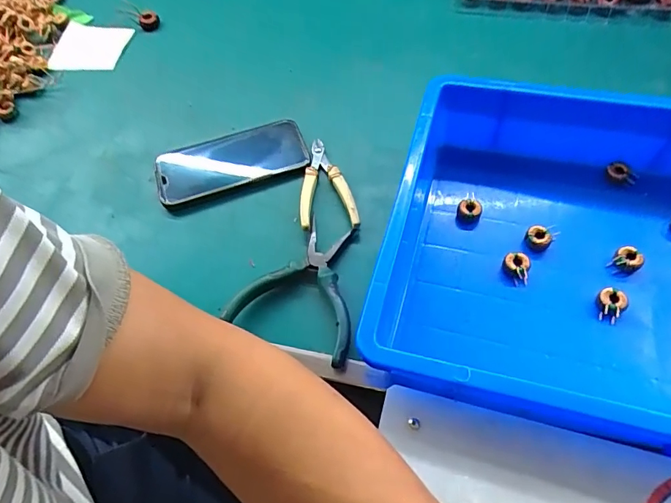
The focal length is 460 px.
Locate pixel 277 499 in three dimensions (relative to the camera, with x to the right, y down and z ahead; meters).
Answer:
(-0.033, 0.141, 0.261)

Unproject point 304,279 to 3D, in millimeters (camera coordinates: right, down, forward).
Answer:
(-28, 26, 419)

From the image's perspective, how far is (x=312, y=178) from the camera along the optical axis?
1.539ft

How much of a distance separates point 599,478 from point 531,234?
0.20m

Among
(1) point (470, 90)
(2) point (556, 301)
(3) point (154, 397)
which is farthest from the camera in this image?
(1) point (470, 90)

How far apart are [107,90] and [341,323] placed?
1.473 feet

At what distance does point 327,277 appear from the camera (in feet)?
1.33

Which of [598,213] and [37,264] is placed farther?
[598,213]

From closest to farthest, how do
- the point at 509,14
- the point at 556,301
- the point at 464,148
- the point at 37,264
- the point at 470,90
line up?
the point at 37,264 < the point at 556,301 < the point at 470,90 < the point at 464,148 < the point at 509,14

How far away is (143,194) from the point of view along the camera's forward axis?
490mm

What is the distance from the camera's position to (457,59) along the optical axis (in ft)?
2.35

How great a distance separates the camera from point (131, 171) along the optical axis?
1.639ft

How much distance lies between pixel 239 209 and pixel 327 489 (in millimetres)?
287

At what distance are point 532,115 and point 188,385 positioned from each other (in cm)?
38.2

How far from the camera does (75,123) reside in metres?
0.57

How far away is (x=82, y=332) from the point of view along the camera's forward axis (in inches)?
8.90

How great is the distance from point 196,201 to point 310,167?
12.3 cm

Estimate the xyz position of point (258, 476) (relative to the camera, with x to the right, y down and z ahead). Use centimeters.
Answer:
(-4.4, 13.0, 26.5)

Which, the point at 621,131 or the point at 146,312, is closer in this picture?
the point at 146,312

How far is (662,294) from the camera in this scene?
0.39 m

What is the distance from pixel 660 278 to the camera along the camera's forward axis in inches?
15.63

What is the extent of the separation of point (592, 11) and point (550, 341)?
0.47 meters

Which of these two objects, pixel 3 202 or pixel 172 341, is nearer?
pixel 3 202
